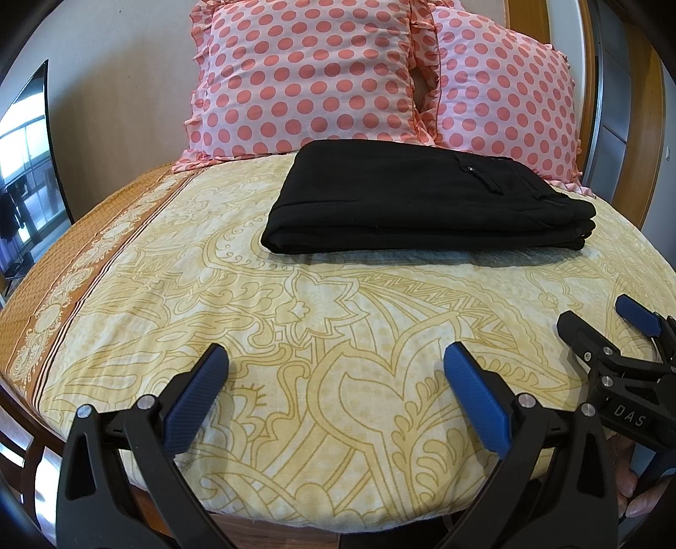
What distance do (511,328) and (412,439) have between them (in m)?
0.09

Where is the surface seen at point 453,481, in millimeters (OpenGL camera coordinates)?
(43, -77, -67)

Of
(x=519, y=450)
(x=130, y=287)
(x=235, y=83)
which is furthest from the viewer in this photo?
(x=235, y=83)

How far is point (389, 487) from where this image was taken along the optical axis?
0.07 m

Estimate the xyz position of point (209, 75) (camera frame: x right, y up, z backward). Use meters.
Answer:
(-0.251, 0.393, -0.346)

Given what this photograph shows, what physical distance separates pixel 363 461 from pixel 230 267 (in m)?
0.14

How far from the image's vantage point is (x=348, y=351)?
4.63 inches

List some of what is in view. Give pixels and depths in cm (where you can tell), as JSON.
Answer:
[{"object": "dark TV screen", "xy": [25, 169]}, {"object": "yellow patterned bedsheet", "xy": [296, 330], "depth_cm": 12.8}, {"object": "black pants", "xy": [427, 199]}]

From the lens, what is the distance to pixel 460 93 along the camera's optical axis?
36.6cm

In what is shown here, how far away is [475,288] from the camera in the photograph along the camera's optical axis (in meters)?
0.15

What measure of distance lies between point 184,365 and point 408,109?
498 millimetres

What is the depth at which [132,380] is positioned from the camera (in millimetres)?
94

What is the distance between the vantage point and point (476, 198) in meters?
0.20

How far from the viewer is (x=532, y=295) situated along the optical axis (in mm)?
143

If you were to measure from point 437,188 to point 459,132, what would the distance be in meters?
0.29

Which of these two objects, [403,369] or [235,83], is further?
[235,83]

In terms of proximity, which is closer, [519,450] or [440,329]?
[519,450]

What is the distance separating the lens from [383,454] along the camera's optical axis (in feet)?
0.26
